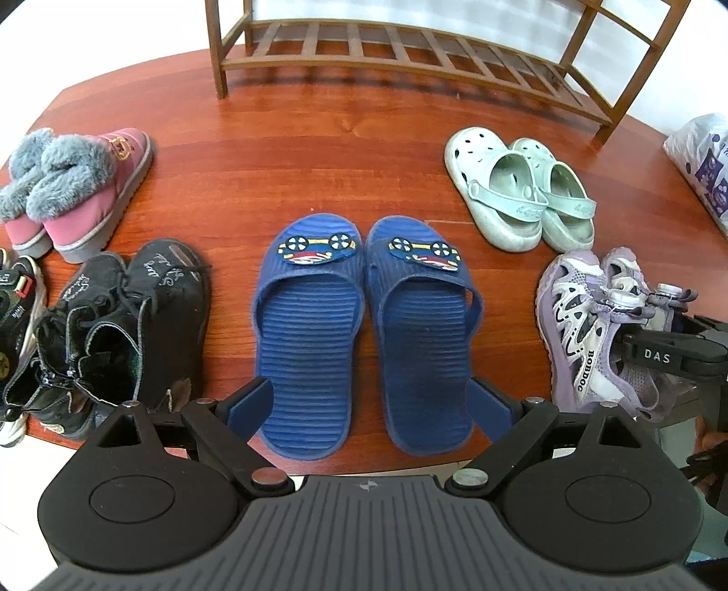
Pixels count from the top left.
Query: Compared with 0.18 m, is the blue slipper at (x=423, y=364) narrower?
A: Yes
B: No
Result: A: Yes
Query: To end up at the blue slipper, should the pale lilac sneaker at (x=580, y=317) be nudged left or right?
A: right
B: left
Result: B: left
